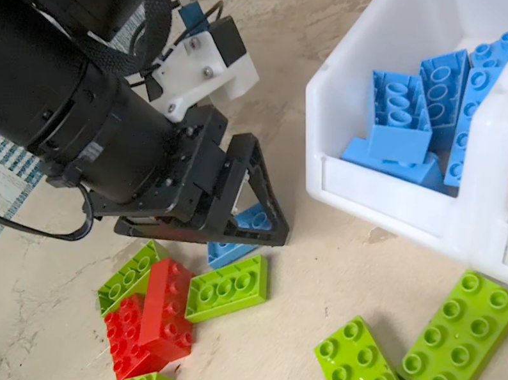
Fingers open to 20 millimetres. Is the blue studded rectangular brick at (398,140) too wide for them?
a: Yes b: No
a

To put the red lego at (164,324) where the blue lego at (424,175) is, should it go right or left in the photo?
a: left b: right
b

If the blue studded rectangular brick at (398,140) were picked up and set down at the red lego at (164,324), which way would it have moved across the image: left or right?
a: left b: right
a

